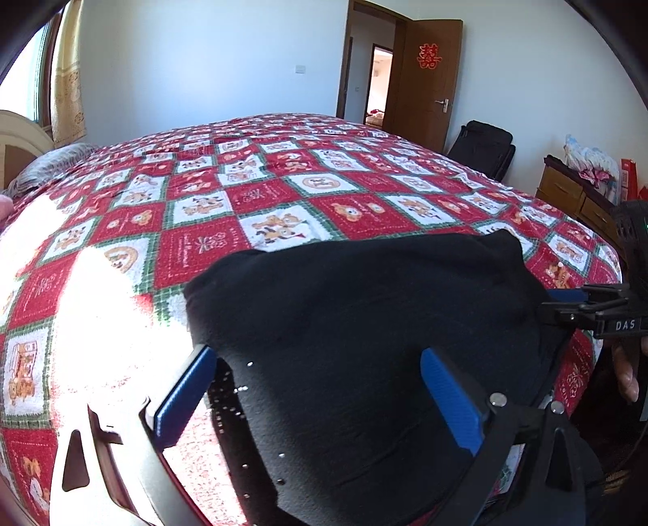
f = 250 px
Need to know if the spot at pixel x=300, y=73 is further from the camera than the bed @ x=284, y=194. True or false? True.
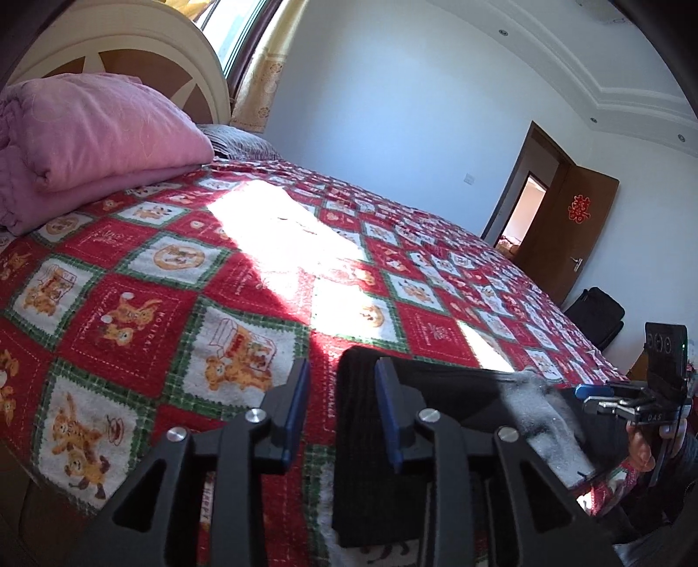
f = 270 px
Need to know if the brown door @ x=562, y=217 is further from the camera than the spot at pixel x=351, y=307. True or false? True.
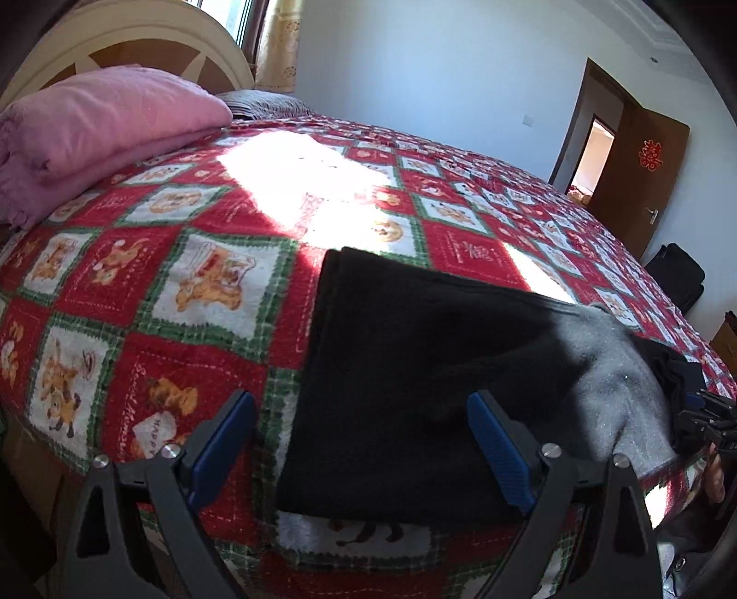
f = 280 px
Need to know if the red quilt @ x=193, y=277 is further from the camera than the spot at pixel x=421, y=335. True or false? True.
